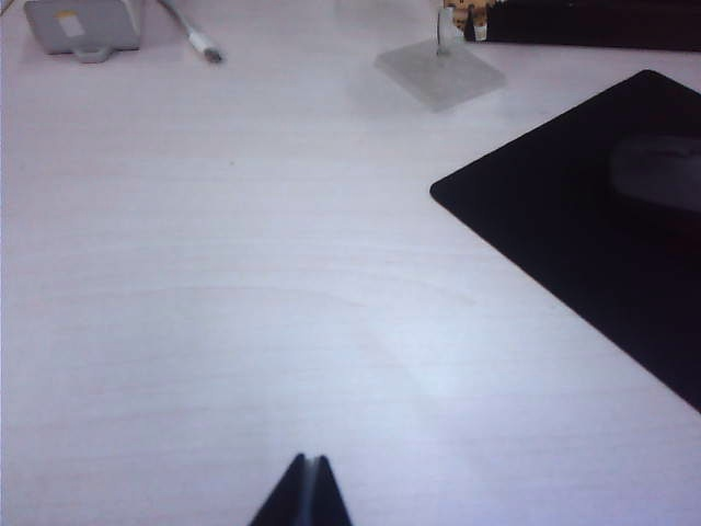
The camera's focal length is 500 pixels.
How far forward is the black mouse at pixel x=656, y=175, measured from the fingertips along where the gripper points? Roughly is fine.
About 16 centimeters
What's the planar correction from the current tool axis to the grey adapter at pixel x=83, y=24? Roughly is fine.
Left: 16 centimeters, up: 6 centimeters
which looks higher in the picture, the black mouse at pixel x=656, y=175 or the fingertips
The black mouse at pixel x=656, y=175
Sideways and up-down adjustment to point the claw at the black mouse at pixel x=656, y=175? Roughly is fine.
Right: 15 centimeters, up: 0 centimeters
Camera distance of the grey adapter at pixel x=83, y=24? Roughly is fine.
About 29 centimeters
